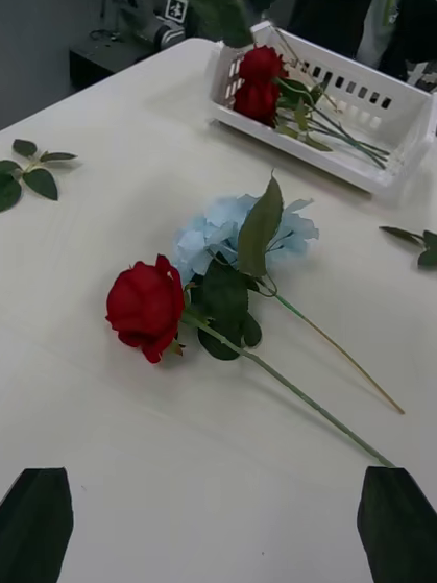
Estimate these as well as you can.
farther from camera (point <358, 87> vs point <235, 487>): point <358, 87>
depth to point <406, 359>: 46.0 cm
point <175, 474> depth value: 32.4 cm
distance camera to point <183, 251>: 39.7 cm
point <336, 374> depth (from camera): 42.3 cm
